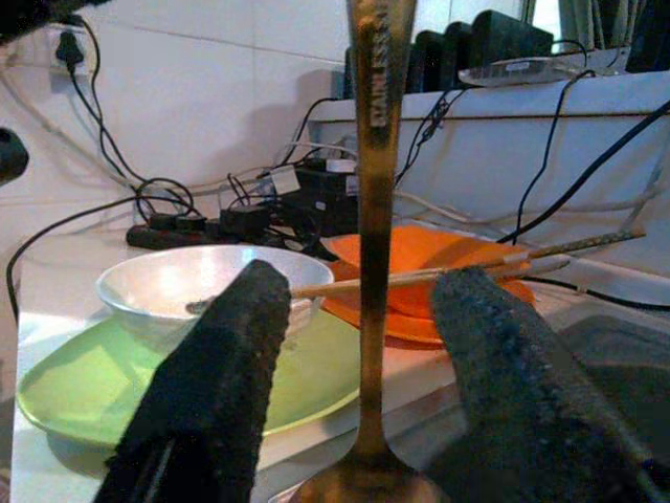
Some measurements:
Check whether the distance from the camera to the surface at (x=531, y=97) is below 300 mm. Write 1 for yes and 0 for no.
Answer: 0
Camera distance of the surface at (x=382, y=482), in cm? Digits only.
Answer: 12.5
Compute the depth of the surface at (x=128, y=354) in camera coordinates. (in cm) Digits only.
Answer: 30.0
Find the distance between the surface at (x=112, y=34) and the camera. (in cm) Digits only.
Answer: 63.3
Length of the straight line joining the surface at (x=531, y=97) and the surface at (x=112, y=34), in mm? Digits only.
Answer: 602
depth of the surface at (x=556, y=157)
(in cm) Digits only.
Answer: 45.5
